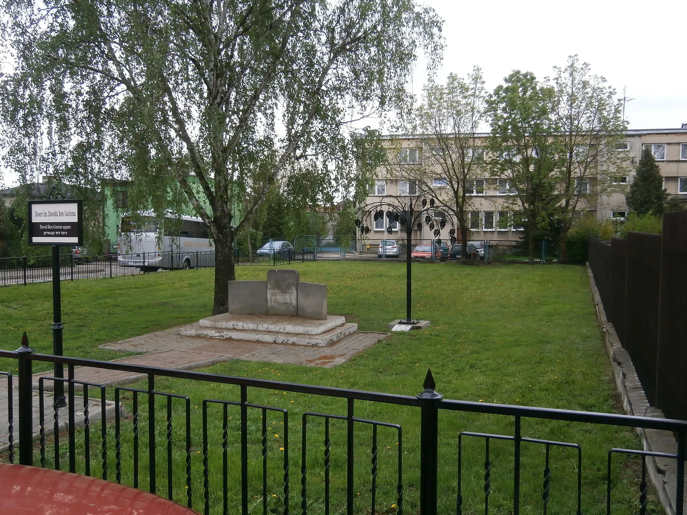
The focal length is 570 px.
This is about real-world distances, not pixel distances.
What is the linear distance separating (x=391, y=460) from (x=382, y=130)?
10.5 m

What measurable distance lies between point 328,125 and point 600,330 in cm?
764

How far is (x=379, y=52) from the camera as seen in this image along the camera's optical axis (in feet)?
45.1

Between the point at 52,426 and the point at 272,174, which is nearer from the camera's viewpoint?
the point at 52,426

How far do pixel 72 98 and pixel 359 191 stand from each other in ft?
21.9

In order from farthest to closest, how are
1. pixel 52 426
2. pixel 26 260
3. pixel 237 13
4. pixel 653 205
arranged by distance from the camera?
1. pixel 653 205
2. pixel 26 260
3. pixel 237 13
4. pixel 52 426

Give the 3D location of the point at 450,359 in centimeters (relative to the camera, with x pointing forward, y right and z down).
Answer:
(940, 177, 168)

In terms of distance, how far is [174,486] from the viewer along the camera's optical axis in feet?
14.6

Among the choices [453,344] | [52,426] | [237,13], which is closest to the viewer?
[52,426]

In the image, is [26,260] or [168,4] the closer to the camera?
[168,4]

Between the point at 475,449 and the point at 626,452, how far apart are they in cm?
282

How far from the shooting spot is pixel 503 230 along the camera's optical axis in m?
47.9

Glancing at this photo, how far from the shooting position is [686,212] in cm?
488

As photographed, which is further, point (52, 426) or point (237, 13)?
point (237, 13)

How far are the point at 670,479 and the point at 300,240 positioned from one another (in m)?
12.8

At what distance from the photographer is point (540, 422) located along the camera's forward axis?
6.10 metres

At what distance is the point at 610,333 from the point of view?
10.5 meters

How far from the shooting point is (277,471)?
15.5 feet

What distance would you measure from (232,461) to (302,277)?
21981 mm

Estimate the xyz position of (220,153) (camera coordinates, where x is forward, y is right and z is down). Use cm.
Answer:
(1206, -264, -222)

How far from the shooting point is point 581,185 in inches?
1300

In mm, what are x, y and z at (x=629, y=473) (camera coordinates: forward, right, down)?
(4771, 2381, 1797)

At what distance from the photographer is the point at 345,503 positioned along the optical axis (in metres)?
4.21
